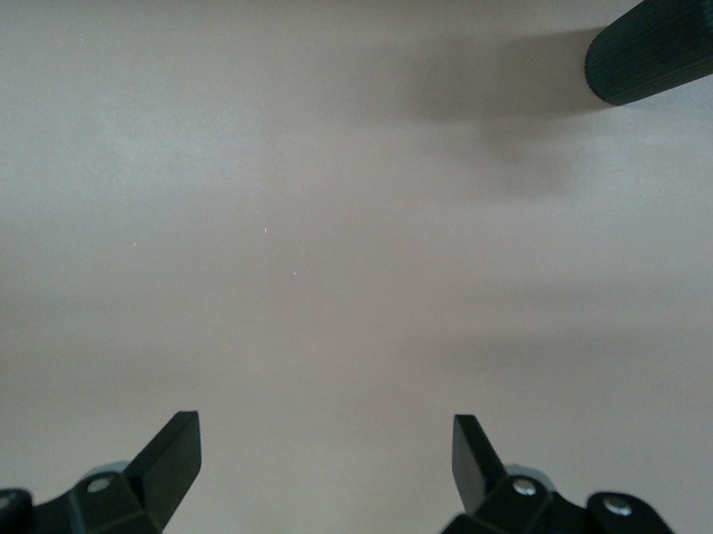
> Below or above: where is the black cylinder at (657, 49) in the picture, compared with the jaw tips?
above
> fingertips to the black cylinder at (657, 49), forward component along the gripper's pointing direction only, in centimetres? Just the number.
24.6
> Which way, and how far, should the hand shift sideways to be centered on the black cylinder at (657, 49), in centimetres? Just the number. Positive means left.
-28.1
